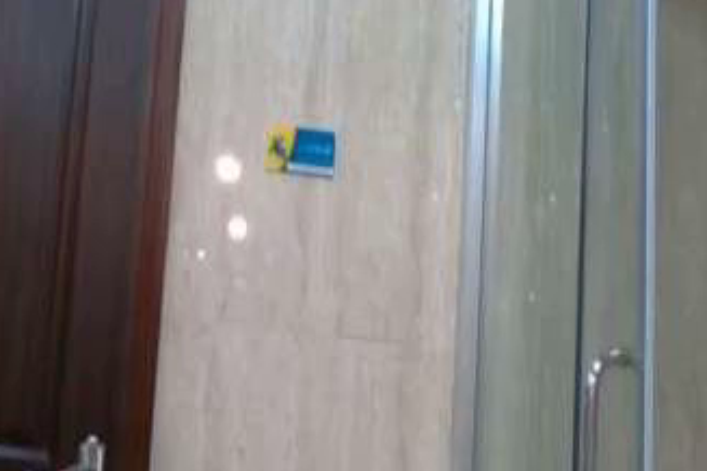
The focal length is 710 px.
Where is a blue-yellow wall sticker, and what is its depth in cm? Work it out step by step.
Pixel: (299, 152)
Opposite edges: (269, 146), (334, 154)
Span in the image = sqrt((334 - 269)^2 + (154 - 146)^2) = 65 px
Actual span ≈ 11.2 cm
Depth = focal length * actual span / span in the image = 710 * 11.2 / 65 = 122.3 cm
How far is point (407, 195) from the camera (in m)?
1.213
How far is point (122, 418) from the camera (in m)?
1.133
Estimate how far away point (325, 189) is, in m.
1.208
